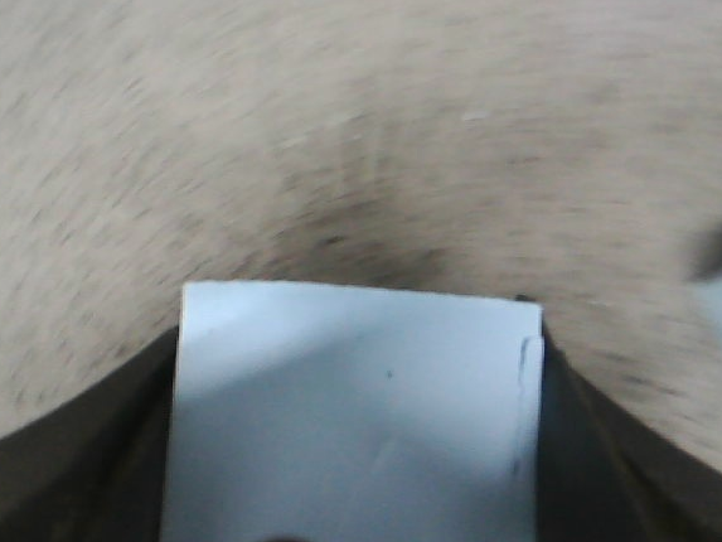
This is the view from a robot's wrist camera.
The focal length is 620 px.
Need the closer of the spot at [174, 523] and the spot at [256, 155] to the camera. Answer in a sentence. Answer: Of the spot at [174, 523] and the spot at [256, 155], nearest the camera position is the spot at [174, 523].
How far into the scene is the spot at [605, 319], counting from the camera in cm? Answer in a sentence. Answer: The range from the camera to the spot at [605, 319] is 19.2 cm.
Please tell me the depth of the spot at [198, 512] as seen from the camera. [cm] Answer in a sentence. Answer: Seen from the camera, the spot at [198, 512] lies at a depth of 9.7 cm.
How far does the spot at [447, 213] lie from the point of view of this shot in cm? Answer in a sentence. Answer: The spot at [447, 213] appears at a camera distance of 19.8 cm.
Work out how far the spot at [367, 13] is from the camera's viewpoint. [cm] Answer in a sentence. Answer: The z-distance from the camera to the spot at [367, 13] is 20.6 cm.
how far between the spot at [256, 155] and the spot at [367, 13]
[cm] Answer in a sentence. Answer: The segment joining the spot at [256, 155] and the spot at [367, 13] has a length of 6.1 cm.
